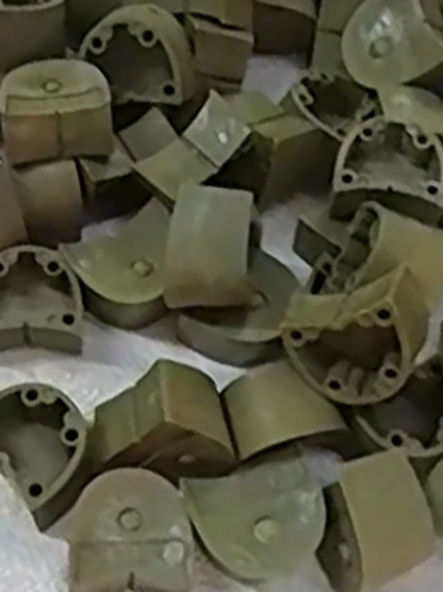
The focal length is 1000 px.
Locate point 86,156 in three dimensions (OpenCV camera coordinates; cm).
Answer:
(-5.7, -5.8, 41.3)

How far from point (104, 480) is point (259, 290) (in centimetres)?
10.2

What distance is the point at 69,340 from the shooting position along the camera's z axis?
16.22 inches

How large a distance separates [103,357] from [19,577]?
9.6 centimetres

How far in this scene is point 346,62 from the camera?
469 millimetres

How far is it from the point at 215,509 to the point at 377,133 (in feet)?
0.572

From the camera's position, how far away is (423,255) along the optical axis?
0.375 metres

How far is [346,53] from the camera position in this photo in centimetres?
46.9

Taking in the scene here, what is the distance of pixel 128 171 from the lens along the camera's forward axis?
0.418 metres

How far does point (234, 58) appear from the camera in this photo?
453 millimetres

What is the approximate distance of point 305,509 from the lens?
359mm

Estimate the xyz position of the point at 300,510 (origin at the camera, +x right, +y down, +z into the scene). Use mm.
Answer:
(28, 77, 359)

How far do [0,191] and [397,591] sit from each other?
217mm

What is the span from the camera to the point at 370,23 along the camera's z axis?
0.464 meters

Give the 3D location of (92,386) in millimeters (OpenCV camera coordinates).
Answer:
(-53, 37, 407)

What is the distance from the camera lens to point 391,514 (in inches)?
14.15
